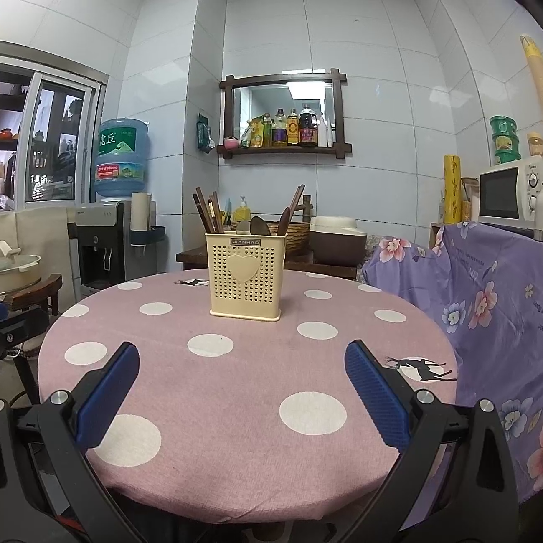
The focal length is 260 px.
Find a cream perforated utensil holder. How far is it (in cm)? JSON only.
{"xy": [247, 278], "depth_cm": 45.3}
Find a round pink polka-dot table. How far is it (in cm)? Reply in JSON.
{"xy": [242, 384], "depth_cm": 28.1}
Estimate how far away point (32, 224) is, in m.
0.849
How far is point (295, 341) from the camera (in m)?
0.386
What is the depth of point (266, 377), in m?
0.295
